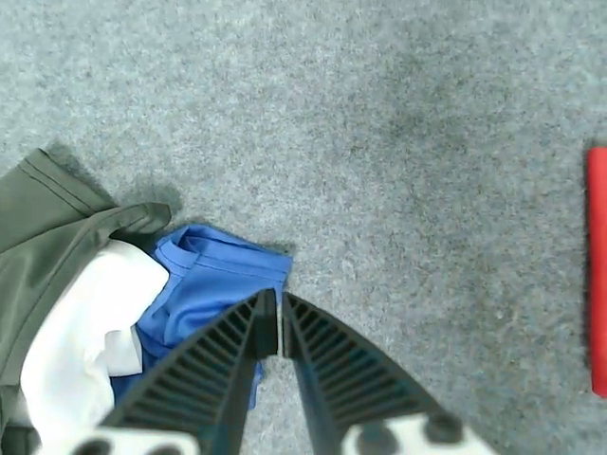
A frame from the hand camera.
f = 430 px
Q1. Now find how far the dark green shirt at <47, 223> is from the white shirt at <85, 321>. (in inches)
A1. 3.6 inches.

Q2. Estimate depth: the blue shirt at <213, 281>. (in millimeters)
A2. 280 millimeters.

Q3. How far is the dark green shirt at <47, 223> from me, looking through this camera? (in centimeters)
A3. 29.2 centimeters.

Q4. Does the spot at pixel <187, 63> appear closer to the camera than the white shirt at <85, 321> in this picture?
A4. No.

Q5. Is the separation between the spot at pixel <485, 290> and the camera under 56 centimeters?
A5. Yes.

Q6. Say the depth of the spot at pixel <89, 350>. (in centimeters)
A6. 24.2 centimeters.

